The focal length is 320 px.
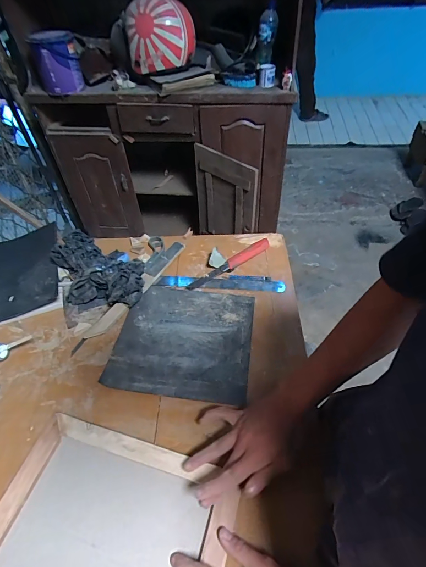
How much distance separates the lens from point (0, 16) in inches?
44.59

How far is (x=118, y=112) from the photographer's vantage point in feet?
3.832

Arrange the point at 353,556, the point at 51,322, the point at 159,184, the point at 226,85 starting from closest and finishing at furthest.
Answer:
the point at 353,556, the point at 51,322, the point at 226,85, the point at 159,184

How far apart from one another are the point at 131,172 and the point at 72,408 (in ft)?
4.007

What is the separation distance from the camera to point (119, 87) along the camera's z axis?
3.782 feet

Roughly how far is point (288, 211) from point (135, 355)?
5.742 ft

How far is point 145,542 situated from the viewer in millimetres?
398

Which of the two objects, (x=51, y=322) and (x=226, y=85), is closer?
(x=51, y=322)

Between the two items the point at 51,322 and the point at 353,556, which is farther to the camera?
the point at 51,322

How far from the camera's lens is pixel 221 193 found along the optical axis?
125.6cm

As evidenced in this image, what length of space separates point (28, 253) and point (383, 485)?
2.566ft

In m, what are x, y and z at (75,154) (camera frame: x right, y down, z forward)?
(-0.562, -0.528, 1.317)

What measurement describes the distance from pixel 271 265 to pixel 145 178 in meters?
1.033

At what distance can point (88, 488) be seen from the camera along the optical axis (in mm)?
430

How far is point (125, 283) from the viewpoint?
0.618 metres

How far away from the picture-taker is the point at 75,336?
599 mm

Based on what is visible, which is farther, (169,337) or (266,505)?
(169,337)

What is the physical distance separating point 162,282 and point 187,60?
913 millimetres

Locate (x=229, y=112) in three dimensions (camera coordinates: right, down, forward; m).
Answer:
(0.060, -0.608, 1.146)

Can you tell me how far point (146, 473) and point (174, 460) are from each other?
0.134 feet

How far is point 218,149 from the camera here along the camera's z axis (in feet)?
4.135

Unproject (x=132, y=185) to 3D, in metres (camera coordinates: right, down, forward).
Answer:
(-0.355, -0.433, 1.433)

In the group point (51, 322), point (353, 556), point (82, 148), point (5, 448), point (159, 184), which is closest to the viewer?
point (353, 556)
